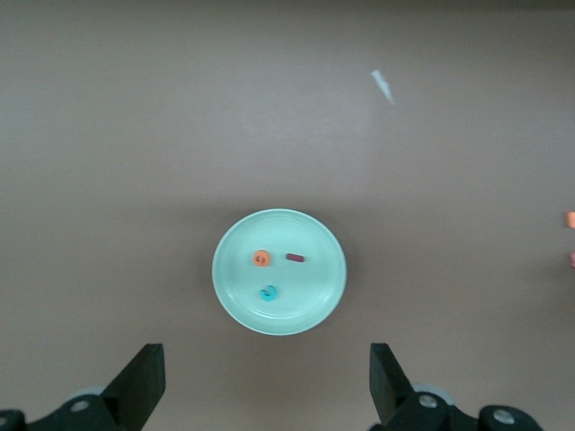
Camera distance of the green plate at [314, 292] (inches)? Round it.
Around 21 in.
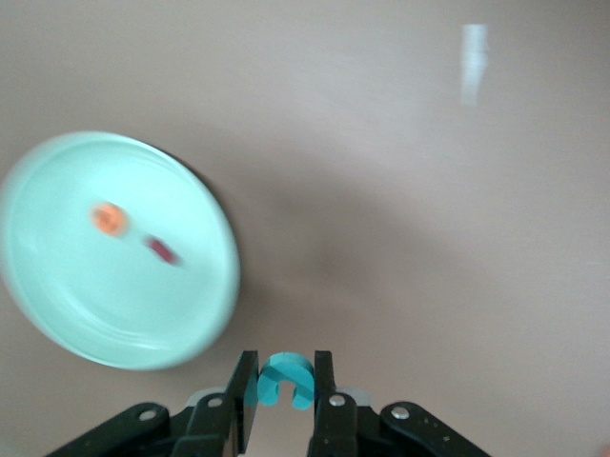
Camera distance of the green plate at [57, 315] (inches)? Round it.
Around 13 in.
